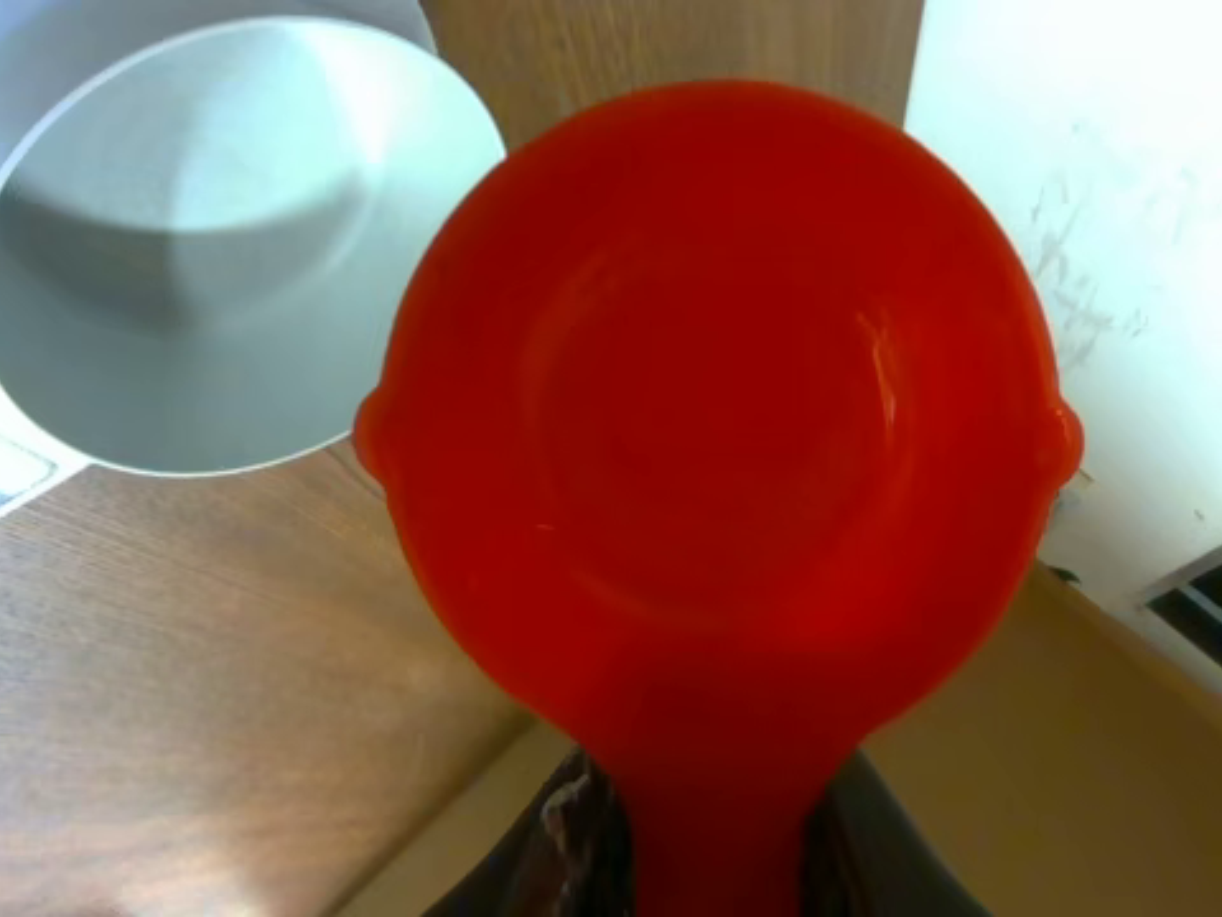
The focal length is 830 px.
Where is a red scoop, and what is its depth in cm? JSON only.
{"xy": [719, 431], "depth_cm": 7.8}
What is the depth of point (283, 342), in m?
0.24
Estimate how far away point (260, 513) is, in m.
0.36
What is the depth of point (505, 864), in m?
0.06
